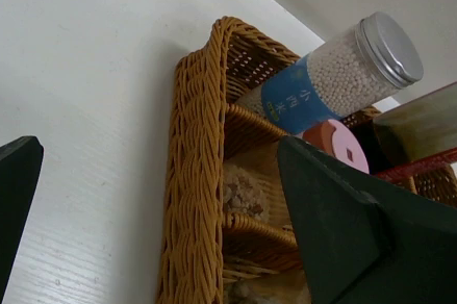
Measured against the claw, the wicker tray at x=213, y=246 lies right.
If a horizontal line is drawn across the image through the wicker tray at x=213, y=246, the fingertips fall above it.
